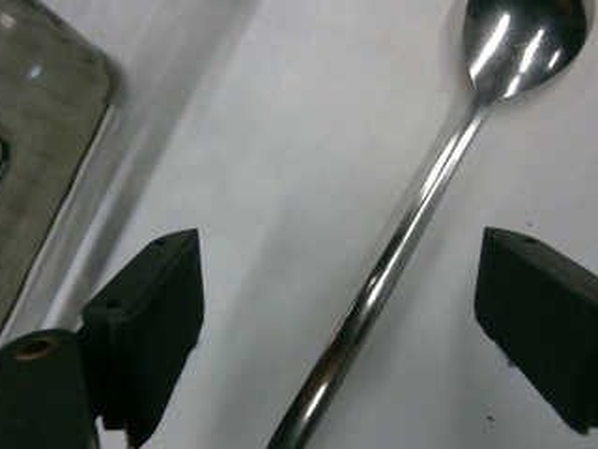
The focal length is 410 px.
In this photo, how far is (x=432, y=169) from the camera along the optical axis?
0.13 metres

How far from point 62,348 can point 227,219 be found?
7.8 cm

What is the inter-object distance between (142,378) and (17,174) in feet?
0.27

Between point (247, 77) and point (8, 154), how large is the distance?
0.07 meters

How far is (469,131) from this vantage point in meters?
0.13

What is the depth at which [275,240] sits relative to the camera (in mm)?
134

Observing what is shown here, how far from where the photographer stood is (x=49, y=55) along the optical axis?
10.8cm

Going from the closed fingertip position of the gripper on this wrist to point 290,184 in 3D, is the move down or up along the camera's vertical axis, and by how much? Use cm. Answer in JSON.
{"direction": "up", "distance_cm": 2.1}

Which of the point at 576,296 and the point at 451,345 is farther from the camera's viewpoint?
the point at 451,345

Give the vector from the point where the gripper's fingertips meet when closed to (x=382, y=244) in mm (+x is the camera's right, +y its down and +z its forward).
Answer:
(14, -1, 16)

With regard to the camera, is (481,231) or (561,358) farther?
(481,231)

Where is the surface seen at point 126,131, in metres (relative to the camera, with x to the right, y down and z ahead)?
(-0.060, -0.032, 0.141)

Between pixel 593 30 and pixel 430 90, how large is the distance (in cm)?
5.3

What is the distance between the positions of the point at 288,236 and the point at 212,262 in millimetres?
27

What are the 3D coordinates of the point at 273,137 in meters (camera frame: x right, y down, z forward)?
(-0.008, -0.029, 0.135)

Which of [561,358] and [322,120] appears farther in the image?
[322,120]

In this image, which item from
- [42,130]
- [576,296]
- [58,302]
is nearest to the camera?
[576,296]

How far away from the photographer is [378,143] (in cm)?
13.0

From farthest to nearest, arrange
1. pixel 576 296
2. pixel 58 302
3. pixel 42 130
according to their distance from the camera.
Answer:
1. pixel 58 302
2. pixel 42 130
3. pixel 576 296

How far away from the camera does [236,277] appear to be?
13.5 centimetres

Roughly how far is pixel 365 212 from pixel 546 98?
0.07 meters

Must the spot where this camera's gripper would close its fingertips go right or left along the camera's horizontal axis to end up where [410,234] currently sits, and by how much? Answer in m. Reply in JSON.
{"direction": "right", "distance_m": 0.023}

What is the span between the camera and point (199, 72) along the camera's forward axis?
138 mm

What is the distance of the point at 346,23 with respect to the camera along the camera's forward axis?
13.3 centimetres

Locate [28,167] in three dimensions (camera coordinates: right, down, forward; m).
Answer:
(-0.078, -0.016, 0.118)

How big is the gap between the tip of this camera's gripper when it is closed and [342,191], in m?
0.03

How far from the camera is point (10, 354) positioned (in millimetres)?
61
